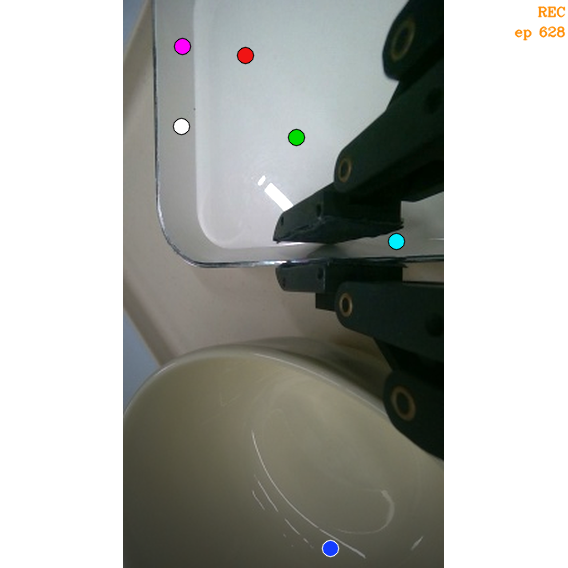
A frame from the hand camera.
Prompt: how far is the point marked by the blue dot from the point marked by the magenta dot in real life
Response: Roughly 24.1cm in a straight line.

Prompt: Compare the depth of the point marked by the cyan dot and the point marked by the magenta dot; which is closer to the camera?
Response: It's the point marked by the cyan dot.

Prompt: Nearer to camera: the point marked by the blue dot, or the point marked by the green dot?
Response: Looks like the point marked by the green dot.

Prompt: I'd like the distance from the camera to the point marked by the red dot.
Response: Its depth is about 11.9cm.

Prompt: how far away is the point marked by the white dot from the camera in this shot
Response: It's 12.9cm away.

